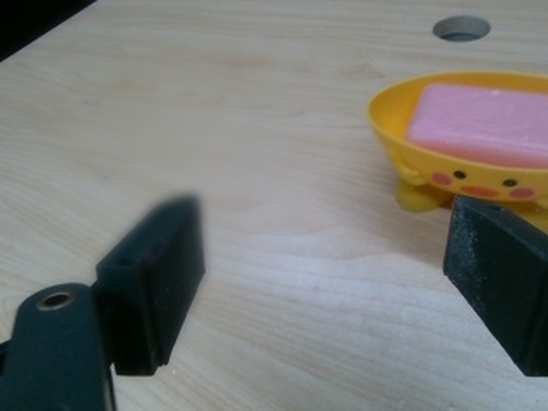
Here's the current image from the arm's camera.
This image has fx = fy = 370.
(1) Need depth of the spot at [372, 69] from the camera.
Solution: 12.6 in
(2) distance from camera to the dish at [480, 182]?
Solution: 6.5 in
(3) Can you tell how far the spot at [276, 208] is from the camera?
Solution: 9.6 in
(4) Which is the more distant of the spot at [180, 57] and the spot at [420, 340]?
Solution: the spot at [180, 57]
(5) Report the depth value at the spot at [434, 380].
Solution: 6.3 in
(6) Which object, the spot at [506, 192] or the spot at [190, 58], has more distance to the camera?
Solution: the spot at [190, 58]
